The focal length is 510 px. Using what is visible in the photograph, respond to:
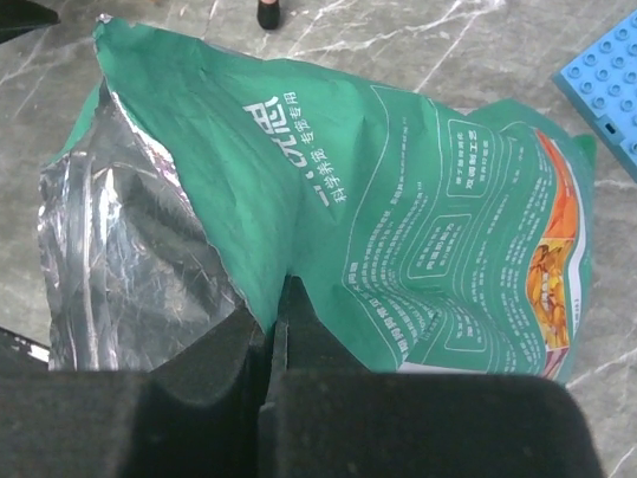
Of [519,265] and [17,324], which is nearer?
[519,265]

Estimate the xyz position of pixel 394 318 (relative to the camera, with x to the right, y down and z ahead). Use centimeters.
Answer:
(2.5, 2.6, 17.0)

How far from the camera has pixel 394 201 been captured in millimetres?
173

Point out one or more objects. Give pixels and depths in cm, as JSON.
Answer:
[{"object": "bag", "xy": [403, 199], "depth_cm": 17.5}]

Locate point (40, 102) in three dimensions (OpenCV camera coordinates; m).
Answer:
(-0.254, -0.125, 0.453)

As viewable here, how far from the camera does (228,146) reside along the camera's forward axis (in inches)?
5.24

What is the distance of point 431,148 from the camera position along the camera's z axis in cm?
18.2

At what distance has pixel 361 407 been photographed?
32 millimetres

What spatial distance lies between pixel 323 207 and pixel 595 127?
1.232ft

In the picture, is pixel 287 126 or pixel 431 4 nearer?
pixel 287 126

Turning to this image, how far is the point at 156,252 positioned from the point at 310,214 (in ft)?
0.146

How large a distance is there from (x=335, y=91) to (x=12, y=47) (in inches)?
16.60

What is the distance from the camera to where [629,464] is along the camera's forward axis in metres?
0.462

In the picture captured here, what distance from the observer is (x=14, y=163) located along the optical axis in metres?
0.457

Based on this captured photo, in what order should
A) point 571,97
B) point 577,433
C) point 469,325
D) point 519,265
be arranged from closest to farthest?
point 577,433 < point 469,325 < point 519,265 < point 571,97

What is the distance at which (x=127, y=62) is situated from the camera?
133mm

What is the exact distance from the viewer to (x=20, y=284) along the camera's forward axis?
0.465 metres

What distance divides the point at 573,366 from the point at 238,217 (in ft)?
1.409
